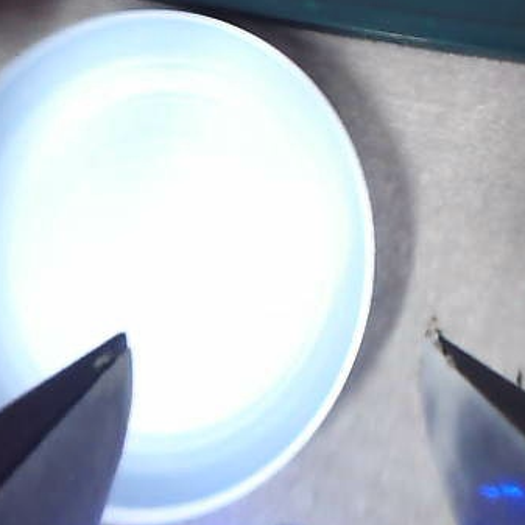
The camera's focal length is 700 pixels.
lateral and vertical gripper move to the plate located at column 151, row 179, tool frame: Left by 54 mm and down by 24 mm.
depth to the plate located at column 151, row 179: 307 mm.
